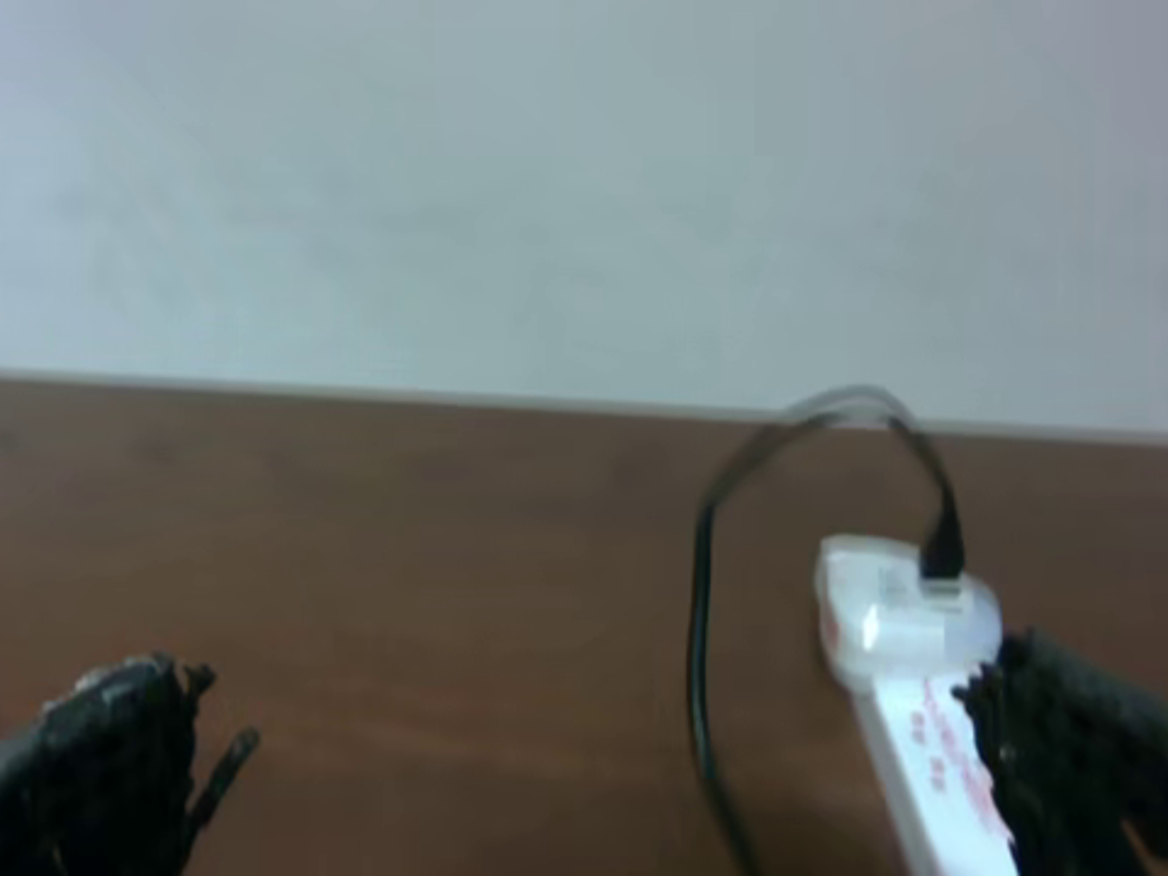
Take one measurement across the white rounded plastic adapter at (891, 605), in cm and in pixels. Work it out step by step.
True size ≈ 7.3 cm
Edges: (820, 620), (987, 587)
Size in the image = sqrt((987 - 820)^2 + (620 - 587)^2) = 170 px
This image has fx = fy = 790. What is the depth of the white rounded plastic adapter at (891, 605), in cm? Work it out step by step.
Depth = focal length * true size / size in the image = 790 * 7.3 / 170 = 33.9 cm
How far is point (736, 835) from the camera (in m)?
0.296
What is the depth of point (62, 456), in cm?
54.0
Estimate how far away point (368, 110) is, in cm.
54.2
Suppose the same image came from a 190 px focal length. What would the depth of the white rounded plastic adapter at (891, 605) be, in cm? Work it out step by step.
Depth = focal length * true size / size in the image = 190 * 7.3 / 170 = 8.2 cm
